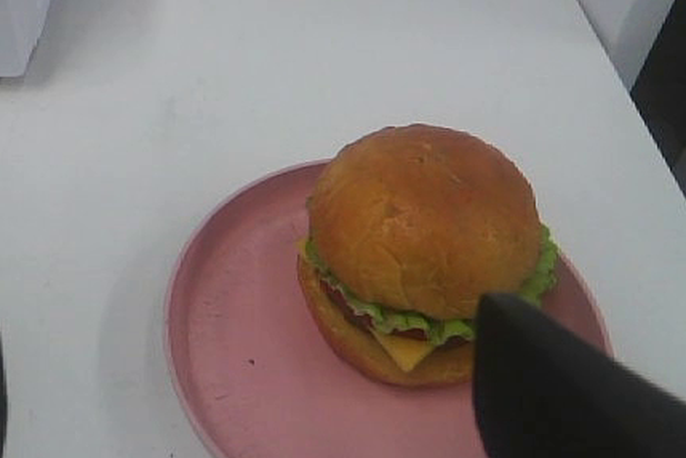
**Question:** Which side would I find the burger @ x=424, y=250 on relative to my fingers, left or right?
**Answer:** right

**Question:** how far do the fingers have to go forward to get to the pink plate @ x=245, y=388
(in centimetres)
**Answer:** about 22.3 cm

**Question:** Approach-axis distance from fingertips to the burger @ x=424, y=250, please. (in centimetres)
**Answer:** about 20.0 cm

